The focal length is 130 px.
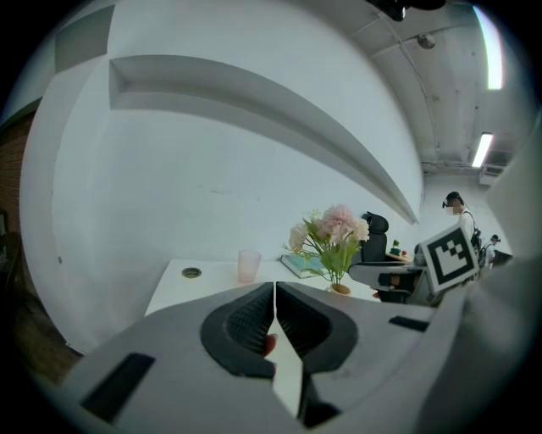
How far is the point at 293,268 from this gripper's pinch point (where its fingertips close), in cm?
46.8

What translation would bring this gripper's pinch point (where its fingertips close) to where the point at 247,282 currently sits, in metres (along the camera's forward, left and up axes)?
(0.293, 0.092, -0.170)

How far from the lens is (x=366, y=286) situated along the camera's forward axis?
47.3 cm

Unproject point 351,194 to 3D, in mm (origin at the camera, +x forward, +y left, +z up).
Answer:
(838, -580, 167)

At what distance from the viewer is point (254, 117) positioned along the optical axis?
480 millimetres

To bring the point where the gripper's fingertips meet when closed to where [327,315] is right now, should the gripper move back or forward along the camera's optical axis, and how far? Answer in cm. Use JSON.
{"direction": "back", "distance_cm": 5.5}

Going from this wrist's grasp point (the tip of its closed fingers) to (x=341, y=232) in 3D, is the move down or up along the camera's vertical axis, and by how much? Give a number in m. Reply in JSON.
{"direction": "up", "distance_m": 0.025}

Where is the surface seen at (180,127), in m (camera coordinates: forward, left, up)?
(0.367, 0.351, 0.345)

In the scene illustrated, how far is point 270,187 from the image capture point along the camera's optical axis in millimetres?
563

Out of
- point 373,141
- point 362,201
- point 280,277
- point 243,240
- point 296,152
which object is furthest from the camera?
point 362,201

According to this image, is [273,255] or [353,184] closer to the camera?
[273,255]

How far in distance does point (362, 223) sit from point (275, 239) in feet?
1.443

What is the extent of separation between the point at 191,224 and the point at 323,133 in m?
0.794

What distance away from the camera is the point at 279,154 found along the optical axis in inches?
21.92

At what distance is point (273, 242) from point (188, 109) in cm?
69.5

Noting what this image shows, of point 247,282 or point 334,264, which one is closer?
point 334,264

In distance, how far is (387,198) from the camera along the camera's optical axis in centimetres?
120.3

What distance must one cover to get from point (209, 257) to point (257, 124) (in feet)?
2.005

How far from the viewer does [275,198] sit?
58.0 centimetres

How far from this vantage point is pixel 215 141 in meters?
0.434

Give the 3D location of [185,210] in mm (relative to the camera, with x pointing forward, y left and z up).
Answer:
(426, 329, 25)

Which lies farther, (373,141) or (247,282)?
(373,141)

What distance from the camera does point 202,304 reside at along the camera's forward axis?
2.49 inches

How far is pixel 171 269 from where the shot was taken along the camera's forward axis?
1.149 feet

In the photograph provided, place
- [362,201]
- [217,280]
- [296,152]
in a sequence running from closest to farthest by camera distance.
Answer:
[217,280], [296,152], [362,201]

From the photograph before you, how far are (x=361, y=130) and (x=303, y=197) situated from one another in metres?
0.554

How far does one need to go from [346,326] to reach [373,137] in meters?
1.086
